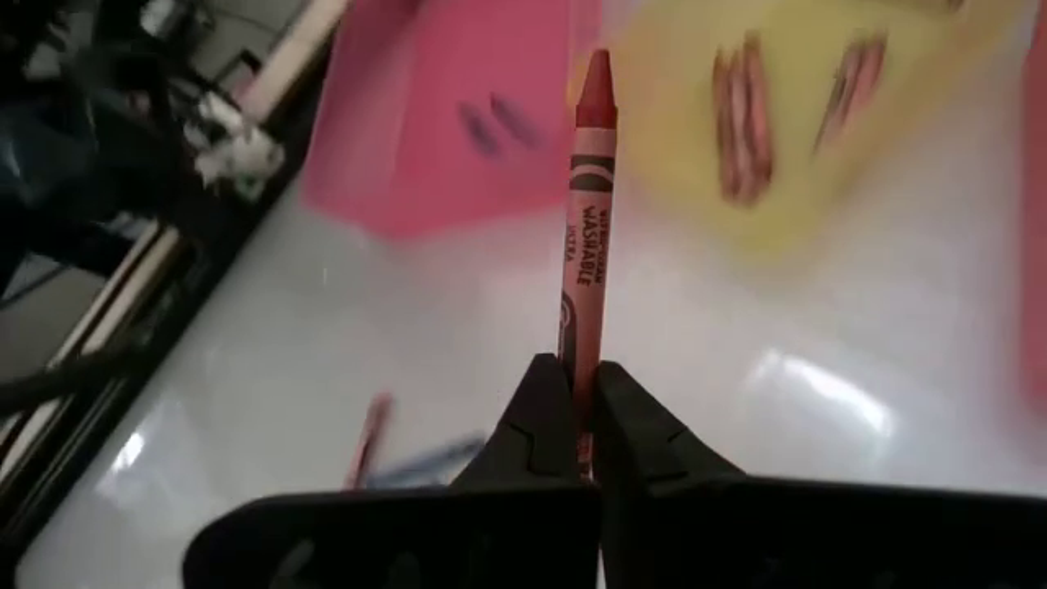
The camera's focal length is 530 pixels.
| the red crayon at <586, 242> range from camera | 10 cm |
